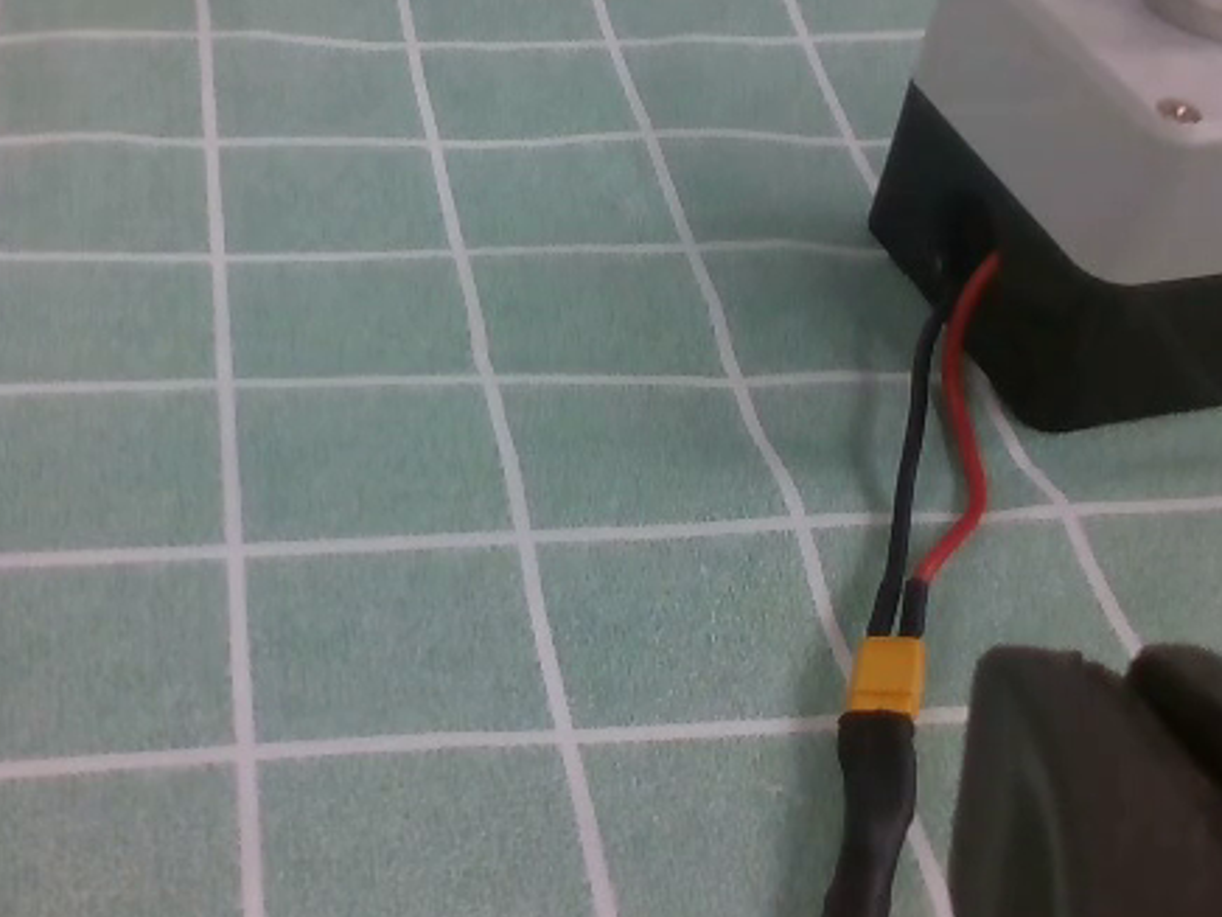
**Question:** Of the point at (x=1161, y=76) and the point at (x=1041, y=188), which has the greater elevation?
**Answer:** the point at (x=1161, y=76)

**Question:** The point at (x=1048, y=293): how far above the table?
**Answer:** 1.0 inches

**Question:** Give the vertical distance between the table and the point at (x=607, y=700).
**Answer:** 0.0 inches

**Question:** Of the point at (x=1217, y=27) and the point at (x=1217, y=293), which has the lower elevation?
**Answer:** the point at (x=1217, y=293)

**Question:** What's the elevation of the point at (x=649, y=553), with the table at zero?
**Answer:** 0.0 inches

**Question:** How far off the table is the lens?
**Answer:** 8.3 inches

